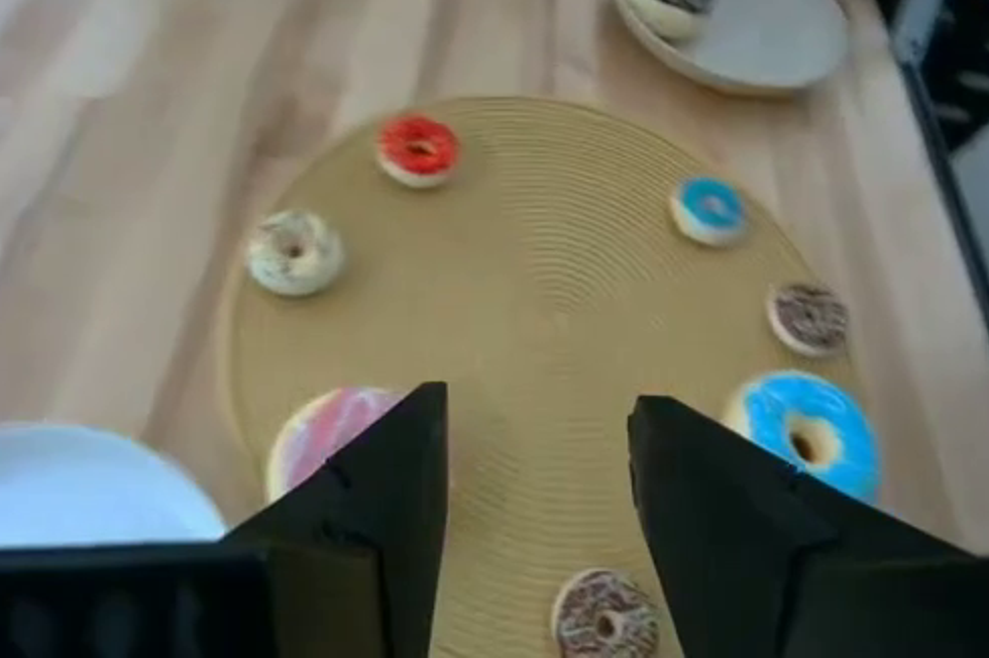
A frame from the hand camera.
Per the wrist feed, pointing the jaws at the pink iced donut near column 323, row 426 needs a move down.
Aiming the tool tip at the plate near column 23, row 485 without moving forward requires 0.212 meters to the left and 0.116 meters down.
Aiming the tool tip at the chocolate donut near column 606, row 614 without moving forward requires 0.041 meters to the right and 0.171 meters down.
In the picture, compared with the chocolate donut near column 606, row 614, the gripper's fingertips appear higher.
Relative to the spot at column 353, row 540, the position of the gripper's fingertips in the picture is higher.
